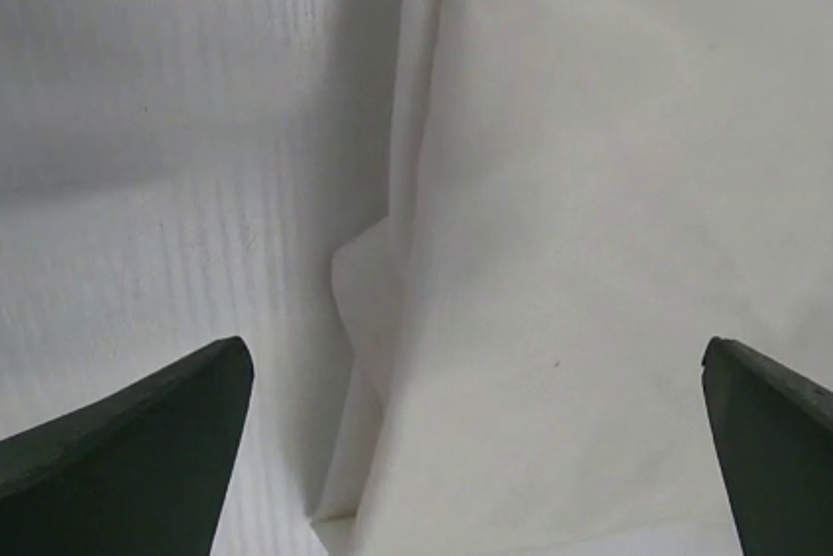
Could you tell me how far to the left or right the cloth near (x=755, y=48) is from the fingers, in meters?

right 0.083 meters

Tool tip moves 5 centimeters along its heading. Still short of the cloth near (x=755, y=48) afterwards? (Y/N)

Y

